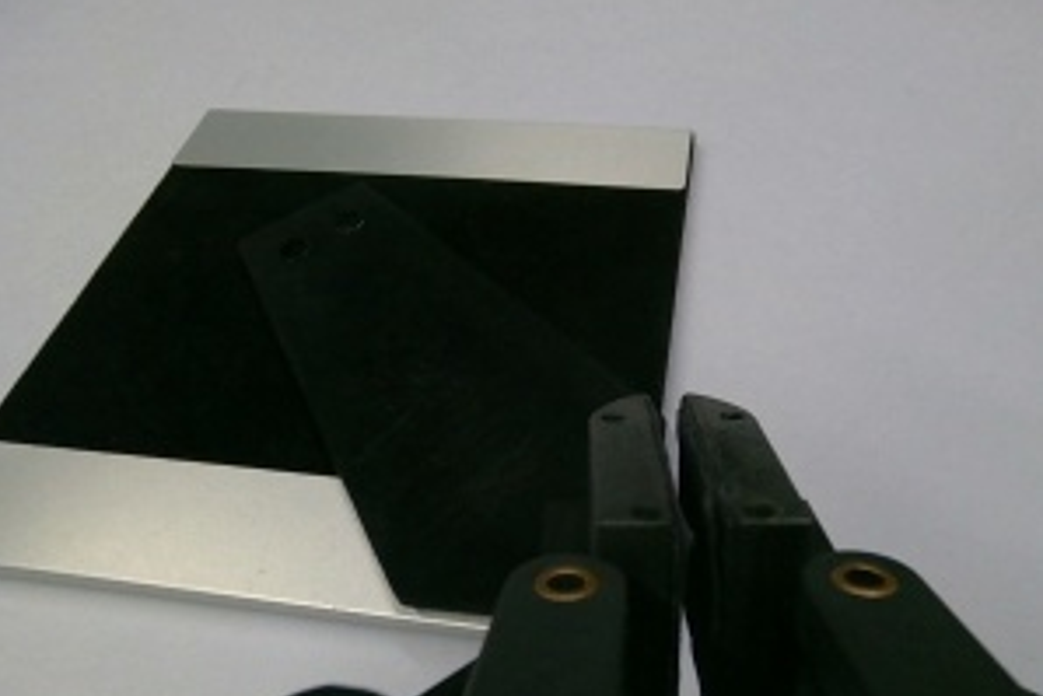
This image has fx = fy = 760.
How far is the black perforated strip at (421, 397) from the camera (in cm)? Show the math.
Real size ≈ 6.1 cm
Endpoints: (326, 442), (558, 334)
Size in the image = √((558 - 326)² + (442 - 334)²) = 256 px
Depth = focal length × real size / size in the image = 760 × 6.1 / 256 = 18.1 cm
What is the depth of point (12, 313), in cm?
20.7
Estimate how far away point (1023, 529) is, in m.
0.166
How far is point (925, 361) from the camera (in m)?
0.193
